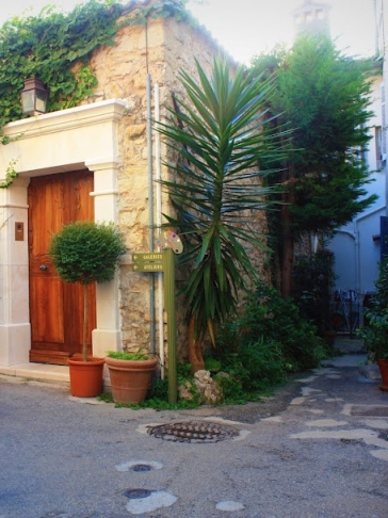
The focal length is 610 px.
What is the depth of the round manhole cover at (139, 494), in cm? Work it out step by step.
Opposite edges: (123, 494), (151, 492)
Physical span ≈ 15.7 cm
Span in the image = √((151 − 123)² + (494 − 492)²) = 28 px
Depth = focal length × physical span / span in the image = 610 × 15.7 / 28 = 342.0 cm
